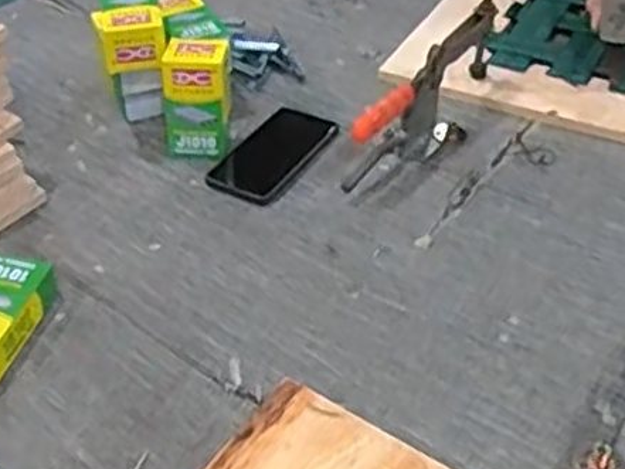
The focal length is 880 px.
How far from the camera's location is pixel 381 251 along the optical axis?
2.736 ft

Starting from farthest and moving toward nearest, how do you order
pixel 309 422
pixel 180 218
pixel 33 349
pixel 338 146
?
pixel 338 146
pixel 180 218
pixel 33 349
pixel 309 422

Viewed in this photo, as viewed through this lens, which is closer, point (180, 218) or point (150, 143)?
point (180, 218)

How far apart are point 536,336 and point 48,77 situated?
2.187ft

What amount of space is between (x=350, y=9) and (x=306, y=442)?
0.73 metres

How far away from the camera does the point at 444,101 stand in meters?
1.01

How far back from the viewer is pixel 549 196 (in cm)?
89.8

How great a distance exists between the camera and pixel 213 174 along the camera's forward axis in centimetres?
91.4

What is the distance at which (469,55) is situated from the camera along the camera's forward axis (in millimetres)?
1071

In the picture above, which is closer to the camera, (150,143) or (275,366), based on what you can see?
(275,366)

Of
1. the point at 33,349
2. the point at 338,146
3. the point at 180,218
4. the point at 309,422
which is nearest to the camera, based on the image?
the point at 309,422

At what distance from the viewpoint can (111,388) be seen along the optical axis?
0.70 m

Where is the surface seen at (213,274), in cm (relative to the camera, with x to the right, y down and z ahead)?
(-9.0, 3.6, 80.0)

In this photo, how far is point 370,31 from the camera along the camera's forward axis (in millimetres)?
1154

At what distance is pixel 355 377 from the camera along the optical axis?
0.71m

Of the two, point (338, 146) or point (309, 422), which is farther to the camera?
point (338, 146)

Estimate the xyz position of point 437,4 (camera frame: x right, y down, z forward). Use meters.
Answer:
(0.167, -0.309, 1.190)

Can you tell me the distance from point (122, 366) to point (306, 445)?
0.556 ft

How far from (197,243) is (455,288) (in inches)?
9.44

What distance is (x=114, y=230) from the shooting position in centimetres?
85.6

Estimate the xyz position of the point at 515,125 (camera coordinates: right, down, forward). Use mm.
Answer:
(219, -120, 984)

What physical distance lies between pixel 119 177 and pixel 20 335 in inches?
9.53

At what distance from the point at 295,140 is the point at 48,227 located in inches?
11.13
